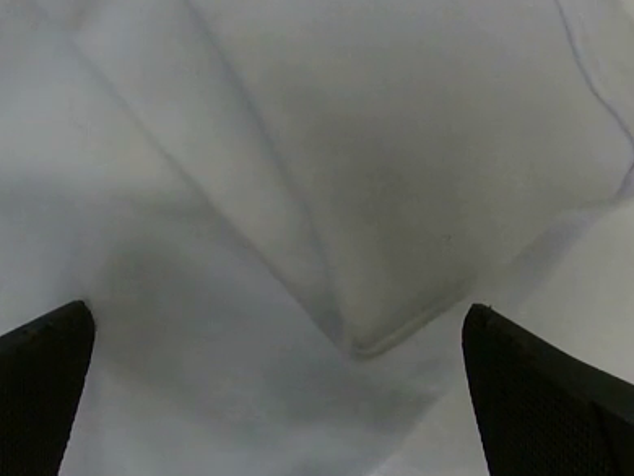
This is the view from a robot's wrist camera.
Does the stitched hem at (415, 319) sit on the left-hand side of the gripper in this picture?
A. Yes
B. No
B.

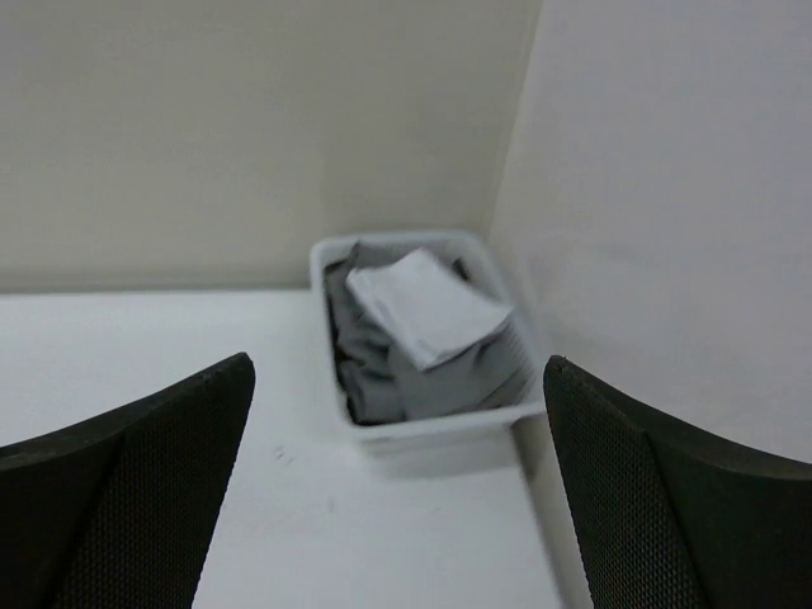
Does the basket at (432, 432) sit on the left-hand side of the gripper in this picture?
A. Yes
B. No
B.

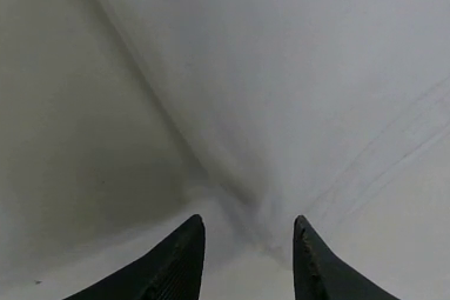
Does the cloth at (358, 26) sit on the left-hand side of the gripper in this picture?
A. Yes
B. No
B.

